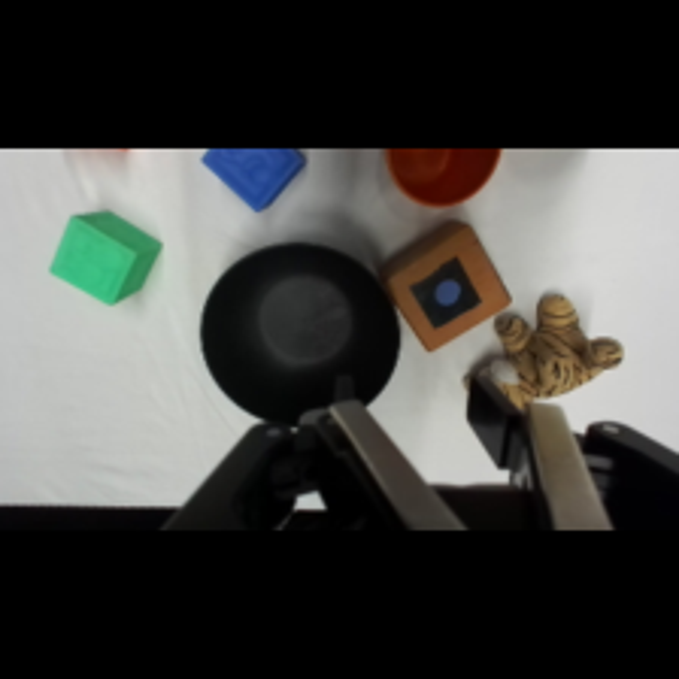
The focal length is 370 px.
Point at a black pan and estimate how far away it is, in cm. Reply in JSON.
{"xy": [280, 325], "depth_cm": 37.6}
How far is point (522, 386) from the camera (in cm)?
36.9
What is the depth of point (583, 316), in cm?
37.7
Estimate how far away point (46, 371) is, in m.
0.40
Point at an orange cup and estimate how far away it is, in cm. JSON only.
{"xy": [431, 177], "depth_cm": 32.2}
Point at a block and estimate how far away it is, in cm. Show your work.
Location: (447, 283)
Edges: (418, 242), (471, 327)
Size in the image = sqrt((471 - 418)^2 + (327 - 242)^2) = 100 px
Actual size ≈ 9.3 cm
Depth = focal length * actual size / size in the image = 370 * 9.3 / 100 = 34.4 cm
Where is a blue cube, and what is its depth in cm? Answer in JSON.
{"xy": [259, 174], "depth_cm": 28.1}
